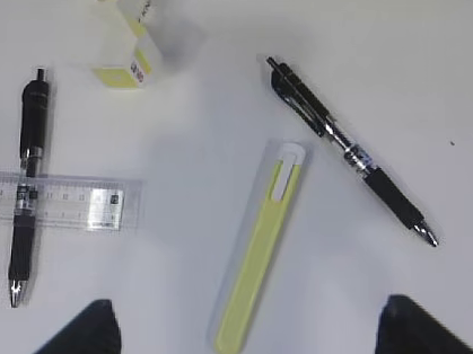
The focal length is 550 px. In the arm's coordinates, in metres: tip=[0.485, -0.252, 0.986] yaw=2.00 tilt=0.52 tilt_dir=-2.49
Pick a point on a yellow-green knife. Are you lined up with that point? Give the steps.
Yellow-green knife: at (259, 246)
Spot straight below the gripper: (281, 267)
Error right in the image: about -0.013 m
Error up in the image: about 0.013 m
Image right, in the arm's axes = (cos(yaw), sin(yaw)) = (cos(2.00), sin(2.00)) = (-0.416, 0.909)
Image up, in the arm's axes = (-sin(yaw), cos(yaw)) = (-0.909, -0.416)
Move = error right * image right + error up * image up = -0.013 * (-0.416, 0.909) + 0.013 * (-0.909, -0.416) = (-0.006, -0.017) m
Target = tip + move = (0.485, -0.252) + (-0.006, -0.017) = (0.479, -0.269) m
Length of the move = sqrt((-0.006)^2 + (-0.017)^2) = 0.018 m
Lined up (within 0.02 m)? 0.018 < 0.02, so yes
